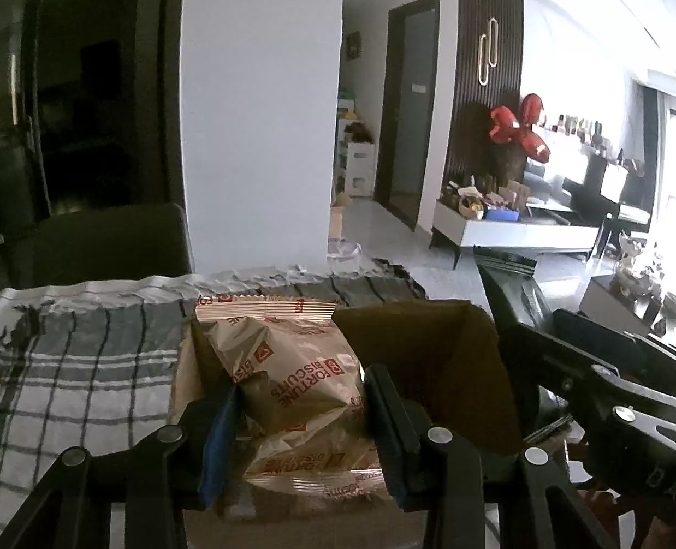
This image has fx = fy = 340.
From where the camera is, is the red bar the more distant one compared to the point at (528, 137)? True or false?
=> Can't see any red bar
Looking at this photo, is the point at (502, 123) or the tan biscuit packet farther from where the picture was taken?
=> The point at (502, 123)
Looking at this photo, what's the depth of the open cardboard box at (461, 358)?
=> About 1 ft
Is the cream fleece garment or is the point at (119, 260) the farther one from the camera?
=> No cream fleece garment in this image
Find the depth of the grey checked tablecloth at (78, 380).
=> About 1 ft
